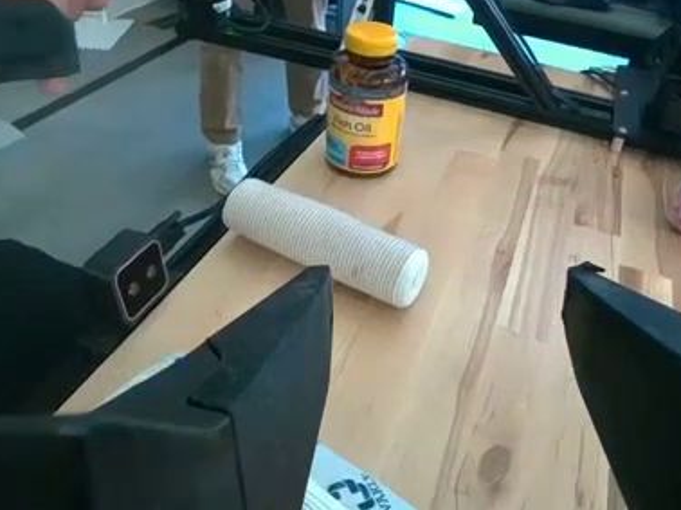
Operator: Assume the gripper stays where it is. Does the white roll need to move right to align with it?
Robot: yes
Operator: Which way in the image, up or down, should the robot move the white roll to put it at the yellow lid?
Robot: up
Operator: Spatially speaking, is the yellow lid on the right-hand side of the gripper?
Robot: no
